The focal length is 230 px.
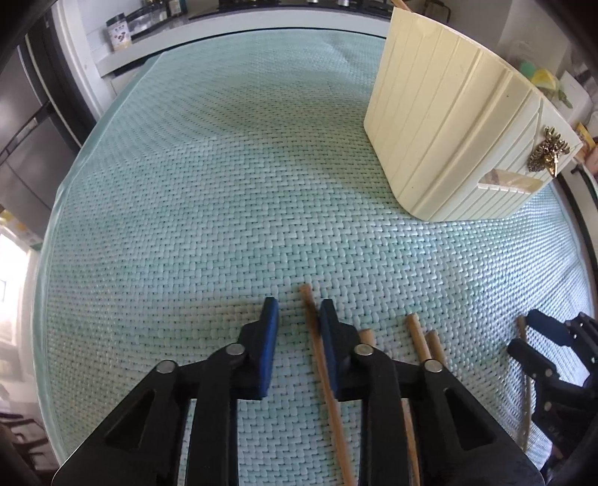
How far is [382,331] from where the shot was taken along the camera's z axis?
121 millimetres

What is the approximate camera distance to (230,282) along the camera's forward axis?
0.13 metres

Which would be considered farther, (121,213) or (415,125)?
(121,213)

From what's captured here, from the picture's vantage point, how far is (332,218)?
0.15 meters

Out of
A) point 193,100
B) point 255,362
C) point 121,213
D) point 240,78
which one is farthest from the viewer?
point 240,78

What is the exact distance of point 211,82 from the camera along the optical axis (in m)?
0.23

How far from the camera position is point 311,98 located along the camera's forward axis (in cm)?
21.0

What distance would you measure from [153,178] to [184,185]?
3.6cm

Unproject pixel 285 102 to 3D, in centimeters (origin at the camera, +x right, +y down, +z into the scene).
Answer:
(-1.2, -14.8, 20.4)

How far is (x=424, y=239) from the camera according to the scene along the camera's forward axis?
14.6 cm

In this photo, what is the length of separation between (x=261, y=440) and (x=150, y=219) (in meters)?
0.16

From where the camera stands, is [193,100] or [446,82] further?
[193,100]

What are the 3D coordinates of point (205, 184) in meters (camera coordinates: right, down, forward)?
(-0.068, -0.047, 0.158)

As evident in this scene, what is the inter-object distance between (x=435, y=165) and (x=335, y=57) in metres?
0.31

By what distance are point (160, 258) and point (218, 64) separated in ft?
1.04

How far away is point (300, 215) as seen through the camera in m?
0.15

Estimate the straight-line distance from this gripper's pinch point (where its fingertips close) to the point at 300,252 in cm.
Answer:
3.3

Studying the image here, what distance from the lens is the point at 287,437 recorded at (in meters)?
0.09

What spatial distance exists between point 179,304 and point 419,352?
0.479 feet

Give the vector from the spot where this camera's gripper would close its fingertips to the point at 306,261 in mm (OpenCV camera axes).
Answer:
(6, -26, 6)

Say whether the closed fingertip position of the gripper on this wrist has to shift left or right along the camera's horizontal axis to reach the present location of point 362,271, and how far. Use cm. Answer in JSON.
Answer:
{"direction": "right", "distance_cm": 3.9}

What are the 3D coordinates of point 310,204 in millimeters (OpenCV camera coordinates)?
(9, -29, 153)

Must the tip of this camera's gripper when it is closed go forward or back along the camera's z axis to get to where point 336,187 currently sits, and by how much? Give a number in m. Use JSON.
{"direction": "forward", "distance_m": 0.029}

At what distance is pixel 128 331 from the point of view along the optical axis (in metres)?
0.11

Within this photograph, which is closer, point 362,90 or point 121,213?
point 121,213

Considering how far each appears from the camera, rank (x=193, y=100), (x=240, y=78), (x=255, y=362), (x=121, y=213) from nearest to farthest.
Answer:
1. (x=255, y=362)
2. (x=121, y=213)
3. (x=193, y=100)
4. (x=240, y=78)

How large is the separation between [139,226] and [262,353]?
0.13m
